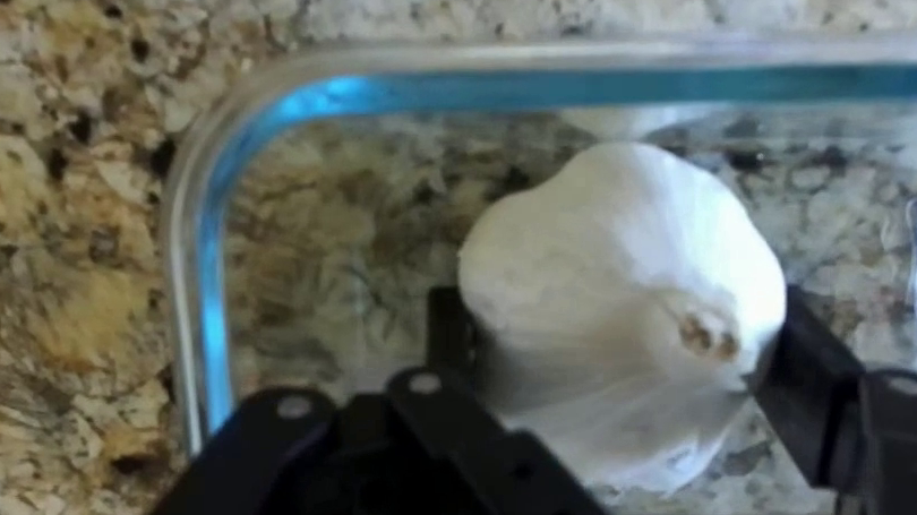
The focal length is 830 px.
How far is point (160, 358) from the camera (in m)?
0.191
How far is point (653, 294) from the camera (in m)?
0.142
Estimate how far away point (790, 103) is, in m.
0.166
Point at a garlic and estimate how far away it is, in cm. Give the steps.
Pixel: (622, 281)
Edge pixels: (472, 230), (745, 381)
Size in pixels = √((745 - 472)² + (381 - 230)²) = 312 px
Real size ≈ 5.6 cm
Distance from the camera = focal length · real size / size in pixels = 830 · 5.6 / 312 = 14.9 cm
